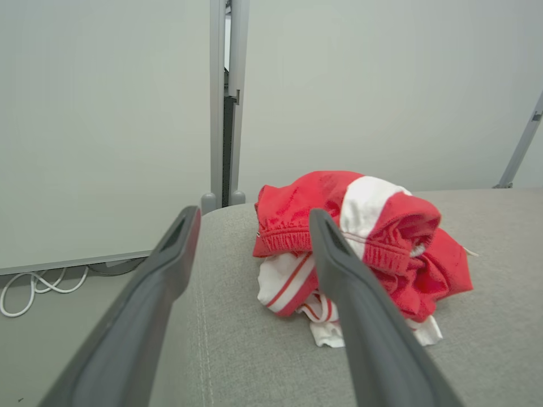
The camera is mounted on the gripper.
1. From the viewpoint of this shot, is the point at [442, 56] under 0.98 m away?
Yes
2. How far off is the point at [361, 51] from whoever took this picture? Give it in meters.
0.68 m
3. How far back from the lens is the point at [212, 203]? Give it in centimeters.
74 cm
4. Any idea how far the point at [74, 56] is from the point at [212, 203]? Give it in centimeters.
43 cm
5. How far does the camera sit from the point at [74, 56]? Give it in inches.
19 in
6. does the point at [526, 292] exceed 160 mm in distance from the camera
Yes
